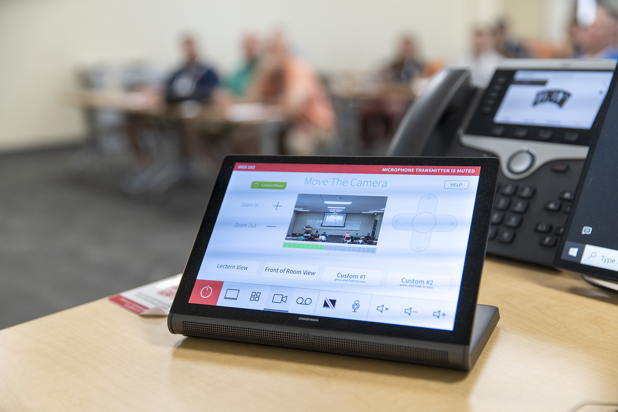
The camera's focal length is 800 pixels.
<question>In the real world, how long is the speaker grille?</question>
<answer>20.6 centimeters</answer>
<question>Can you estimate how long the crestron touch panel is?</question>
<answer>23.7 centimeters</answer>
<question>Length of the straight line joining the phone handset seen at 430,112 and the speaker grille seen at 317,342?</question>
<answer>34.9 centimeters</answer>
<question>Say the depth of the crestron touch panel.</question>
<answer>63.7 centimeters</answer>
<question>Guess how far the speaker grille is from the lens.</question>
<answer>61.7 centimeters</answer>
